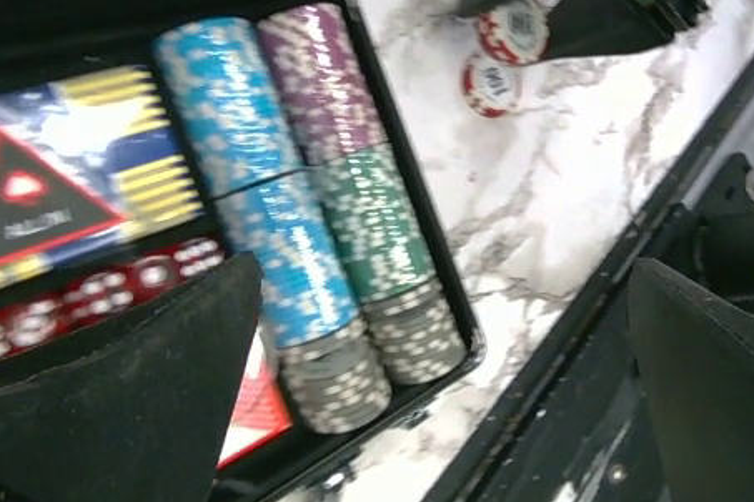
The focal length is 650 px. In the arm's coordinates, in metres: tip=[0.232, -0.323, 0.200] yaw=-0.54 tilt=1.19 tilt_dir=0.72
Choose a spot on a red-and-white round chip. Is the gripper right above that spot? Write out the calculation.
Red-and-white round chip: pixel (511, 32)
Going straight down, the gripper lands at: (216, 304)
Offset right in the image ≈ 0.113 m
Offset up in the image ≈ 0.136 m
Image right, in the arm's axes = (cos(yaw), sin(yaw)) = (cos(-0.54), sin(-0.54)) = (0.858, -0.514)
Image up, in the arm's axes = (-sin(yaw), cos(yaw)) = (0.514, 0.858)
Move = offset right * image right + offset up * image up = 0.113 * (0.858, -0.514) + 0.136 * (0.514, 0.858) = (0.167, 0.059) m
New position = tip + move = (0.232, -0.323) + (0.167, 0.059) = (0.399, -0.264) m
Length of the move = sqrt(0.167^2 + 0.059^2) = 0.177 m
Lined up (within 0.02 m)? 0.177 >= 0.02, so no
